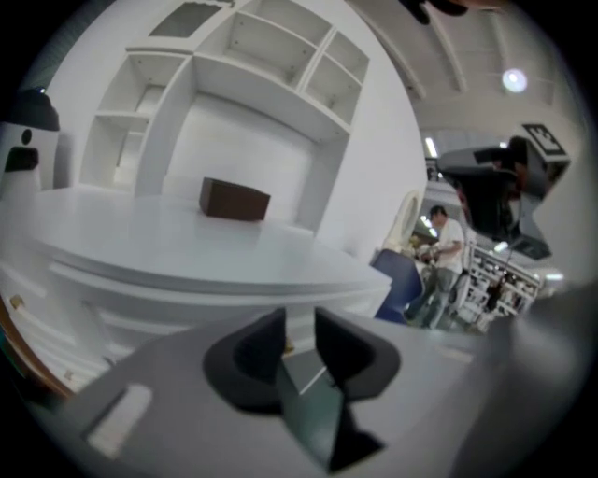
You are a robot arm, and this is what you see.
Q: So is point (234, 143) further from the camera than 24 centimetres, would you say? Answer in JSON.
A: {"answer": true}
Q: Compute the depth of point (336, 126) in camera coordinates. Answer in centimeters. Answer in JSON.
A: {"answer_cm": 50.1}
Q: Order point (341, 151) and point (310, 246) by distance to the camera: which is closest? Answer in JSON.
A: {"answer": "point (310, 246)"}
